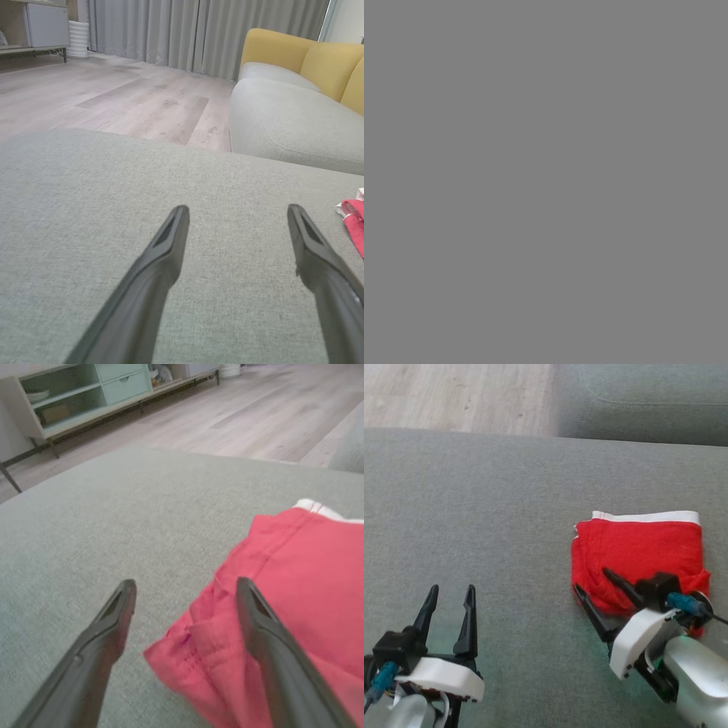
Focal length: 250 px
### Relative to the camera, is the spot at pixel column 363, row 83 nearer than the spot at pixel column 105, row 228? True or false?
False

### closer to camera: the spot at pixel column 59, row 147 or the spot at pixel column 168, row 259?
The spot at pixel column 168, row 259

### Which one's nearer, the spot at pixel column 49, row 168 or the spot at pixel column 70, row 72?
The spot at pixel column 49, row 168

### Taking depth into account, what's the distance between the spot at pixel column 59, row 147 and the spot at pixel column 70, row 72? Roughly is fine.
236 cm

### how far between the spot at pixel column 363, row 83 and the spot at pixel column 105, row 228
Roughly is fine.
151 cm

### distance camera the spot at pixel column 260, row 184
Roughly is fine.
30 cm

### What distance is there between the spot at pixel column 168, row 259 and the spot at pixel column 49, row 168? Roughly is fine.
27 cm

